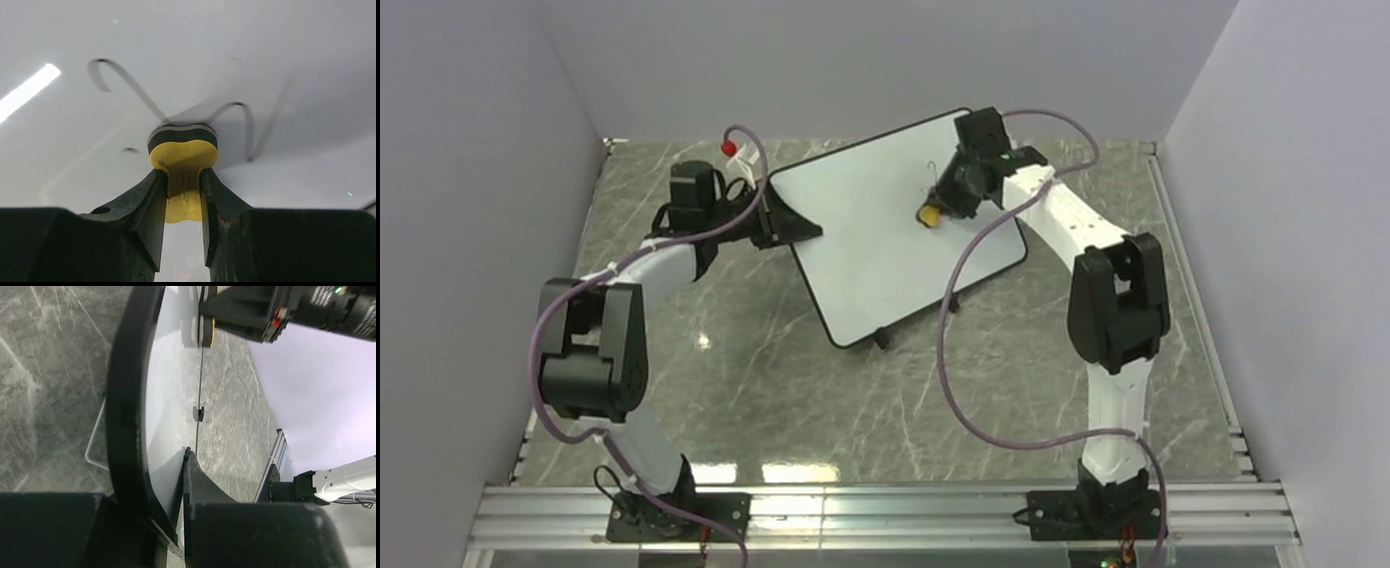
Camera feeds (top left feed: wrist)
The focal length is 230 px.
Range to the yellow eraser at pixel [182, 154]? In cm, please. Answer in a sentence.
From where the picture was taken, the yellow eraser at pixel [182, 154] is about 12.1 centimeters away.
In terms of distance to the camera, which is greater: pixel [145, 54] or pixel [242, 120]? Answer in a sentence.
When pixel [145, 54] and pixel [242, 120] are compared by camera distance, the farther is pixel [242, 120].
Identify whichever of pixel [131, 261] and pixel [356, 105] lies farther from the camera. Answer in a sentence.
Comparing how far pixel [131, 261] and pixel [356, 105] are from the camera, the farther is pixel [356, 105].
